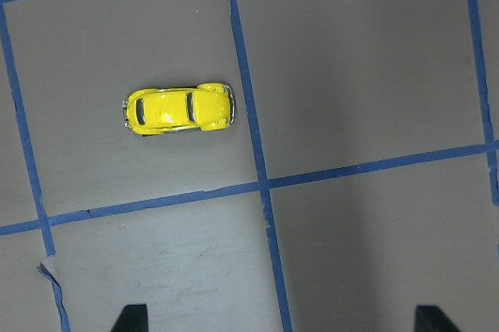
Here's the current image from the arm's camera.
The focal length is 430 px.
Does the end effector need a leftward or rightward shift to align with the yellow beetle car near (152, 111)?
left
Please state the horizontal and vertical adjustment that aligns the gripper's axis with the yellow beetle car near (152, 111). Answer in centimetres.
10.2 left, 7.6 up
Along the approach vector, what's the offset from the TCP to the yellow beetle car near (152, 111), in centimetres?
27.5
